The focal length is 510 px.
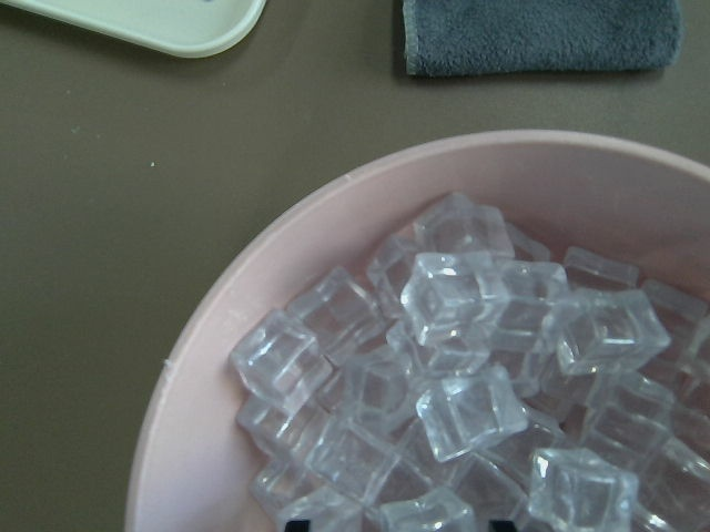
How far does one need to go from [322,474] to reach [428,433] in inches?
1.48

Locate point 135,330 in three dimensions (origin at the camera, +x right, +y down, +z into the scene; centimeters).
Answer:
(-10.3, 3.1, 23.9)

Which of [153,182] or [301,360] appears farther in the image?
[153,182]

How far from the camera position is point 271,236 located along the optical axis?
5.41 inches

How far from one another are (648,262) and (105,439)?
23.2 cm

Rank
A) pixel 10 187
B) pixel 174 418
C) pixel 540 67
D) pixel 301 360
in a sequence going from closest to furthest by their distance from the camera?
pixel 174 418 → pixel 301 360 → pixel 540 67 → pixel 10 187

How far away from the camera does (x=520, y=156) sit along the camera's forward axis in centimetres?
14.0

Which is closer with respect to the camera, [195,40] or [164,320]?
[164,320]

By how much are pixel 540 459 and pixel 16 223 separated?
25.8 cm

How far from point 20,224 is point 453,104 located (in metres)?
0.219

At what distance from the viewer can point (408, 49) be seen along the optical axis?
236 mm

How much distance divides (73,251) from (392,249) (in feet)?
0.548

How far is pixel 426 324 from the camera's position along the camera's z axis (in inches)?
6.09

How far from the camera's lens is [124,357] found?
0.237 metres

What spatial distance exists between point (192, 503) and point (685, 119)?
255 mm

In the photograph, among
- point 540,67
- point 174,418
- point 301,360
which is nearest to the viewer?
point 174,418

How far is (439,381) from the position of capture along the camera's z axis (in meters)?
0.163

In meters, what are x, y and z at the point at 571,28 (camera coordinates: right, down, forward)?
(0.098, -0.108, 0.233)

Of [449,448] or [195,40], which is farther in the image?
[195,40]

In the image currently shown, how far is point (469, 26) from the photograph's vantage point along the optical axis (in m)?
0.238

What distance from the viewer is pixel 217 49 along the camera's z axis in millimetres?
249

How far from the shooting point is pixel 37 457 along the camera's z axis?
0.764ft

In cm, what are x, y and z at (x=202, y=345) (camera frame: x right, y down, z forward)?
(-4.3, 2.2, 14.2)
